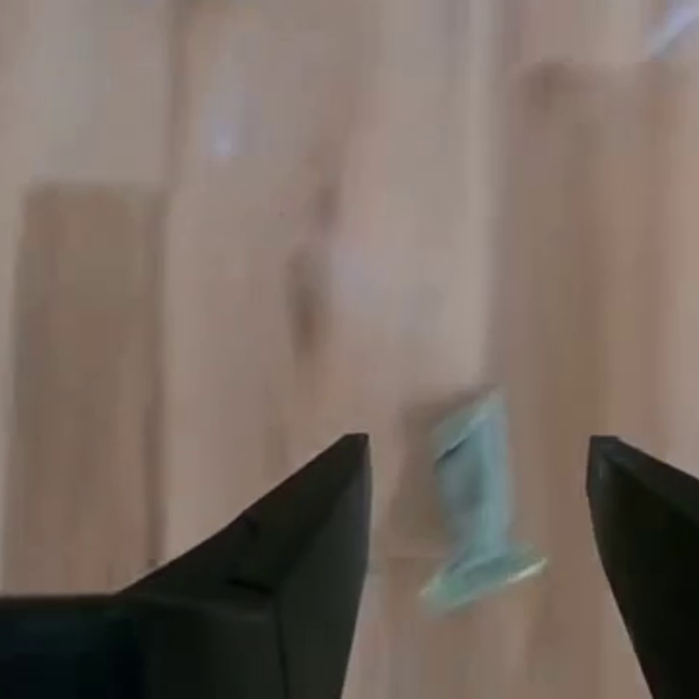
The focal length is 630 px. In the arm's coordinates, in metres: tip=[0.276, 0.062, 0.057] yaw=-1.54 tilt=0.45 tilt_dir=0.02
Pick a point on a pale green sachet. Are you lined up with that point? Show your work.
Pale green sachet: at (465, 509)
Where the gripper would land: (465, 439)
Error right in the picture: about 0.000 m
Error up in the picture: about -0.019 m
Picture right, in the arm's axes = (cos(yaw), sin(yaw)) = (cos(-1.54), sin(-1.54)) = (0.031, -1.000)
Picture up, in the arm's axes = (-sin(yaw), cos(yaw)) = (1.000, 0.031)
Move = error right * picture right + error up * picture up = 0.000 * (0.031, -1.000) + (-0.019) * (1.000, 0.031) = (-0.019, -0.001) m
Goal = tip + move = (0.276, 0.062) + (-0.019, -0.001) = (0.257, 0.061) m
Length of the move = sqrt((-0.019)^2 + (-0.001)^2) = 0.019 m
Lined up (within 0.02 m)? 0.019 < 0.02, so yes
